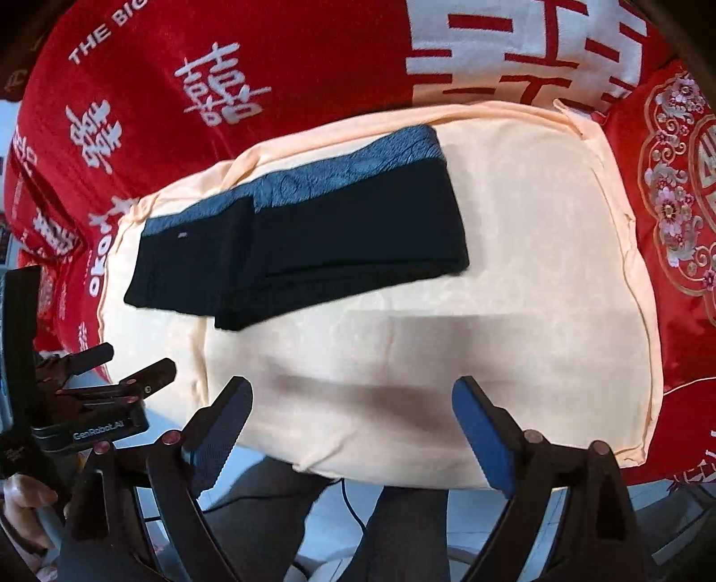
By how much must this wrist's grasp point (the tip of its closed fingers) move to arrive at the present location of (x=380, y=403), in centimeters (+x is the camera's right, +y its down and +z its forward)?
(3.1, 7.0, 15.3)

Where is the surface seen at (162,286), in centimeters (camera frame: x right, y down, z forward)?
(-33.3, -3.1, 40.4)

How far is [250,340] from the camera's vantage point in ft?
1.146

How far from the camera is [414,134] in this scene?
0.827 feet

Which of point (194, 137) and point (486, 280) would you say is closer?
point (486, 280)

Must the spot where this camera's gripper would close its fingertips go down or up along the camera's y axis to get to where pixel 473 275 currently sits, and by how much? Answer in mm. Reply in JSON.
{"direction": "up", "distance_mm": 66}

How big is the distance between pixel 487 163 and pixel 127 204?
0.778 m

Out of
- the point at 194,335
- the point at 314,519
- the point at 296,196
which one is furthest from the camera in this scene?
the point at 314,519

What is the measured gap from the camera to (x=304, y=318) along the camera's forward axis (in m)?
0.314

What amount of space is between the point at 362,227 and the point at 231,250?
198mm

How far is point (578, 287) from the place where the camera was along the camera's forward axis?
0.222 m

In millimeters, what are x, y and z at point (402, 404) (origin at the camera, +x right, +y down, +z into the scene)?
(55, 106, 274)

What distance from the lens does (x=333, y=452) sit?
0.308m

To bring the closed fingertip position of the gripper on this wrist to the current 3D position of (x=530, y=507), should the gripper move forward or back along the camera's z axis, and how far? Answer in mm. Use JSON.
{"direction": "back", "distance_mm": 87}

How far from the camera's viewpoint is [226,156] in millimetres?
405

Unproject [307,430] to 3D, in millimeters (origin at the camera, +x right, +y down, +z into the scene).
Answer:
(-54, 160, 319)

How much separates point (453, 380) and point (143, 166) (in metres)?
0.659

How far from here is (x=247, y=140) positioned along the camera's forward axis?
37.3 cm

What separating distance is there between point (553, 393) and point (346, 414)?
0.766 feet

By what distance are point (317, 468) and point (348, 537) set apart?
0.900m

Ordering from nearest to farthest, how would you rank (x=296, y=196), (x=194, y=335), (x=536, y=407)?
1. (x=536, y=407)
2. (x=296, y=196)
3. (x=194, y=335)

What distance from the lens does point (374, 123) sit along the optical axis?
32.0 cm

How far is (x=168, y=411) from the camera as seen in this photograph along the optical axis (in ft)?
1.401

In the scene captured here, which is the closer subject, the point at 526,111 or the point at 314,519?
the point at 526,111

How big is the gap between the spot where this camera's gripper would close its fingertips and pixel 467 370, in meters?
0.173

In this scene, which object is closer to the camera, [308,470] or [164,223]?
[308,470]

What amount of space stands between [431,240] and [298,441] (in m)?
0.295
